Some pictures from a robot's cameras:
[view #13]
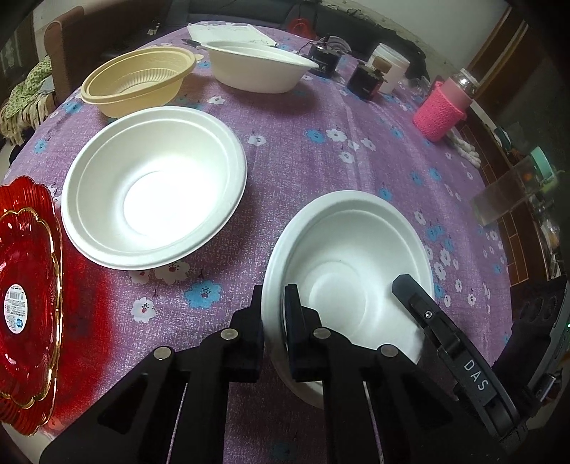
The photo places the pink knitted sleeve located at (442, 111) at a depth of 28.0cm.
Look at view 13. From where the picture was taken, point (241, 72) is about 19.4cm away.
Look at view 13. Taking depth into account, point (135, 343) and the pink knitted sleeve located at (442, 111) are 54.5cm apart.
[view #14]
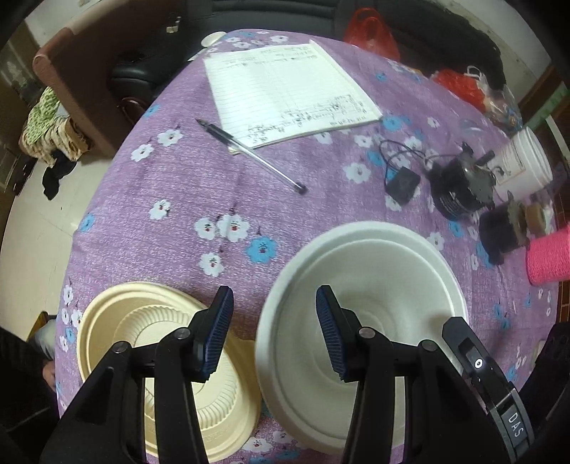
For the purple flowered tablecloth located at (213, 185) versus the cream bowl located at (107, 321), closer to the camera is the cream bowl.
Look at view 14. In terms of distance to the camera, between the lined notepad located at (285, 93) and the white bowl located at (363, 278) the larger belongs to the lined notepad.
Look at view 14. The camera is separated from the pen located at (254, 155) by 19.5cm.
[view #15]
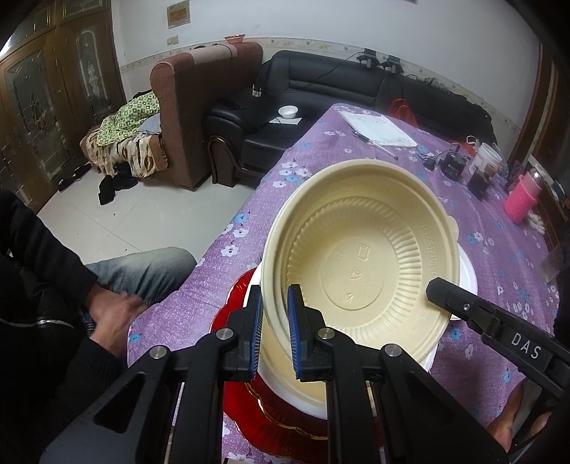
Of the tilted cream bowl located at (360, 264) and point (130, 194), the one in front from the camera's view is the tilted cream bowl located at (360, 264).
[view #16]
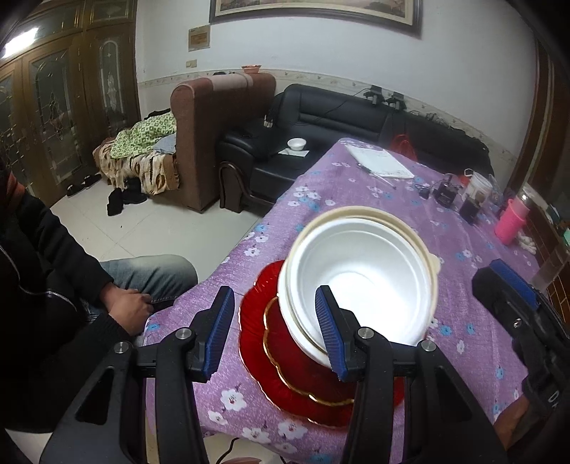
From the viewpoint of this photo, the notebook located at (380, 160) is 62.4cm away.
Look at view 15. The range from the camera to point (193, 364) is 6.1cm.
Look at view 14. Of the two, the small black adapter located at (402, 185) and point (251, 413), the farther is the small black adapter located at (402, 185).
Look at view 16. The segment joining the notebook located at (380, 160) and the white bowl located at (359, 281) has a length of 57.3cm.
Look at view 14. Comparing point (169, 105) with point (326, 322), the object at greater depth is point (169, 105).
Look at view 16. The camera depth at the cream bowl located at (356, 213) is 20.4cm.
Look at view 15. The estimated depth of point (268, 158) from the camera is 119.1cm.
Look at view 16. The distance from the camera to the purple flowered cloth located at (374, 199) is 44.6cm.
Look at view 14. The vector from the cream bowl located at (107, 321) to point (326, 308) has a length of 15.8cm.
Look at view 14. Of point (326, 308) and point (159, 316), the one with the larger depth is point (159, 316).
